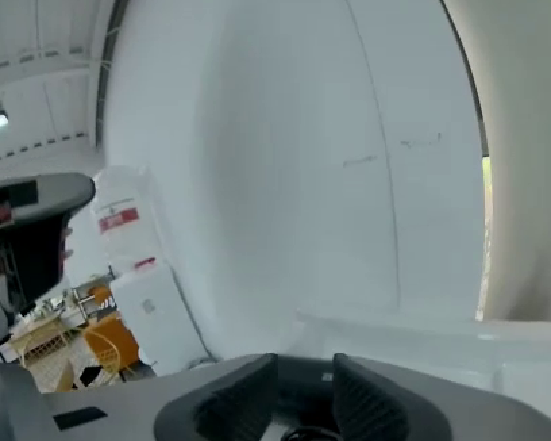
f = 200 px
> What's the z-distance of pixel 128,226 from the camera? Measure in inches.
It's 37.0 in away.
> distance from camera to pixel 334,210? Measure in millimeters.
It's roughly 272 mm from the lens.
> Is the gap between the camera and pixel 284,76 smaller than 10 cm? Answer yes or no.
no
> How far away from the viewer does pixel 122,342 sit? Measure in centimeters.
It's roughly 141.1 cm from the lens.
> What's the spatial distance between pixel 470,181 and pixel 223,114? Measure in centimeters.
About 41.4 cm.
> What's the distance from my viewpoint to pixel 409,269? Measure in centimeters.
Close to 21.4 cm.
